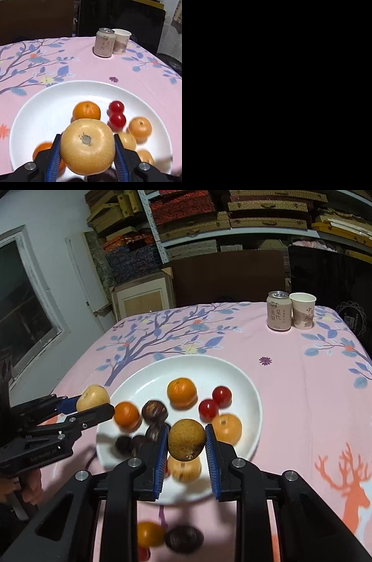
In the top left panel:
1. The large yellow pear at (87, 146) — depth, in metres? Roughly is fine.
roughly 0.09 m
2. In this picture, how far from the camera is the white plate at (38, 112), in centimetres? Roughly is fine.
roughly 25 cm
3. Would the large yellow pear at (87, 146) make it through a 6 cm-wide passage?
yes
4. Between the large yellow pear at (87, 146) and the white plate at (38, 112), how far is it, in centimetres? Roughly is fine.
roughly 18 cm
